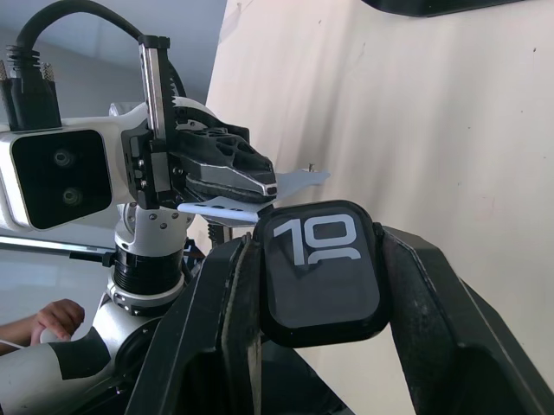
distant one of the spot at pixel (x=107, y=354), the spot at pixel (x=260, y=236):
The spot at pixel (x=107, y=354).
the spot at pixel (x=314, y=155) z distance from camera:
28.8cm.
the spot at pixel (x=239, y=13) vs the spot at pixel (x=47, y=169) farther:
The spot at pixel (x=239, y=13).
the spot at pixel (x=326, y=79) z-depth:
29.4cm.
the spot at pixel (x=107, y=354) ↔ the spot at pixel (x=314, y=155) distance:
24.3cm.
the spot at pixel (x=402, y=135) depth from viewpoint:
20.4cm.
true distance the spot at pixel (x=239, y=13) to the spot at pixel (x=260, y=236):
62.6cm.
